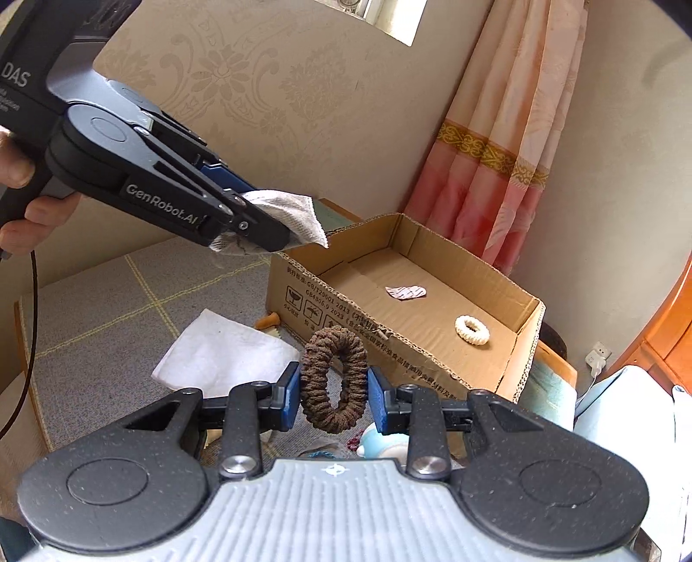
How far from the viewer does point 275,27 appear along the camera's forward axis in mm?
309

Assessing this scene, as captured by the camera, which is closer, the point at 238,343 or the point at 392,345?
the point at 392,345

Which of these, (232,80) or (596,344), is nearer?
(232,80)

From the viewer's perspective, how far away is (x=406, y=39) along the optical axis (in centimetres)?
48.1

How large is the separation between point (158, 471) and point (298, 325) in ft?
0.856

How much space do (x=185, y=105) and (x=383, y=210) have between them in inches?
24.42

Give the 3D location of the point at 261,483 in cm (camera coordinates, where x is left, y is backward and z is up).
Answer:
(1.3, -5.2, -3.5)

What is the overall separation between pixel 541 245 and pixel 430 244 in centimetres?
84.4

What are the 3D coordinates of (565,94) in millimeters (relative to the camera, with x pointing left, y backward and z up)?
(-642, -585, 563)

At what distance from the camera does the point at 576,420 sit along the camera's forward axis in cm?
82.1

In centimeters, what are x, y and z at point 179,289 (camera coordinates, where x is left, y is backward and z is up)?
(17.2, -33.0, 0.8)

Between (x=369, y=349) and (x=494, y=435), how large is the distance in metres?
0.199

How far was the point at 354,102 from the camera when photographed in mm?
509

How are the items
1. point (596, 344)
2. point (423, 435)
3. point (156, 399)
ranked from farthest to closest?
1. point (596, 344)
2. point (156, 399)
3. point (423, 435)

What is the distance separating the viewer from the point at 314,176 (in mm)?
567

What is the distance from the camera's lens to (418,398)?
0.294ft

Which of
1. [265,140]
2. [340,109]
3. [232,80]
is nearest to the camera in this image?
[232,80]

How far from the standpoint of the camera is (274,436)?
23.5 centimetres

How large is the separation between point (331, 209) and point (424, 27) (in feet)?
1.500

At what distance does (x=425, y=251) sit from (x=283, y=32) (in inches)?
14.95

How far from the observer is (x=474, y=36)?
596 millimetres

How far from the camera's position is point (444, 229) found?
32.85 inches

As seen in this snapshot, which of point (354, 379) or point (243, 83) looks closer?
point (354, 379)
